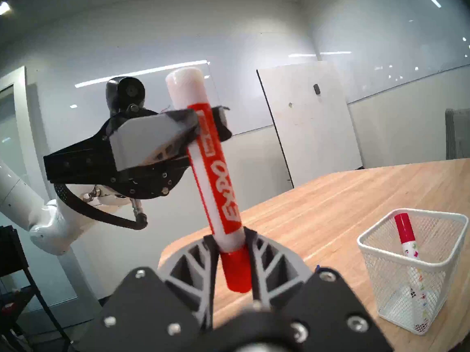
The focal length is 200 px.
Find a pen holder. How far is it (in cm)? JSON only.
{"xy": [416, 260], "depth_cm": 13.3}
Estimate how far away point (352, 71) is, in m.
2.33
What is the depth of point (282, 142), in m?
2.09
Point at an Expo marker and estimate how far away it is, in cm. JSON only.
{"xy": [218, 176], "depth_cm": 9.5}
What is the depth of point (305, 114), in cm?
220.2
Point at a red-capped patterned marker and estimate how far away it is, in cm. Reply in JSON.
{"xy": [407, 237], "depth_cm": 19.5}
